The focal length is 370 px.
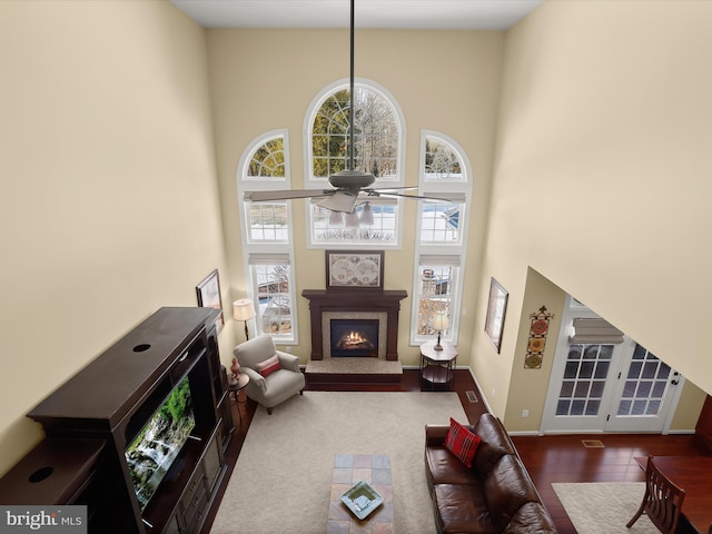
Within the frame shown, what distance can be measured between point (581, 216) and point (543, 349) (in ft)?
7.36

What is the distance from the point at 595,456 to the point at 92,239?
21.3ft

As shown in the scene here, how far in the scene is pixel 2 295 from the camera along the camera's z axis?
2.37m

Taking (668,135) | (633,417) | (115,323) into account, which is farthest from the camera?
(633,417)

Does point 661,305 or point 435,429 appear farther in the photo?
point 435,429

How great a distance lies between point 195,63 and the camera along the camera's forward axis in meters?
5.18

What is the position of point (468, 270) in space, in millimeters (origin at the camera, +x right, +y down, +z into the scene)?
(1986, 68, 6531)

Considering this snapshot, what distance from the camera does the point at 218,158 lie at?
598cm

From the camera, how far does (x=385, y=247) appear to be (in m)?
6.44

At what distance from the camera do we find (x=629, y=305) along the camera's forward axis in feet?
9.34

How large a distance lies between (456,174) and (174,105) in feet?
14.0

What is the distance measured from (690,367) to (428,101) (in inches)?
187

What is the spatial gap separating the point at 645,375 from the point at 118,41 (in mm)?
7612

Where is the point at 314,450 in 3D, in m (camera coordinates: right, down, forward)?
(-0.58, 2.53, 5.12)

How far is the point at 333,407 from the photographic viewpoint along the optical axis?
5977 mm

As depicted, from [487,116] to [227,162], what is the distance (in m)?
4.19

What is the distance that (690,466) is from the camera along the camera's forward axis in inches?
151

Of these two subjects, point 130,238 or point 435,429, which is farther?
point 435,429

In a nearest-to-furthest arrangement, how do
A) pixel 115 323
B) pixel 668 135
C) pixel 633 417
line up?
1. pixel 668 135
2. pixel 115 323
3. pixel 633 417

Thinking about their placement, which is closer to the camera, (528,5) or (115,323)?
(115,323)

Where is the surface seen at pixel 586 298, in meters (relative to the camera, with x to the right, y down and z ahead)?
(2.13, 0.29, 3.42)

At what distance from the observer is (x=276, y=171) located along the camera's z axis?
6152mm

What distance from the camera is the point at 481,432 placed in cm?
444
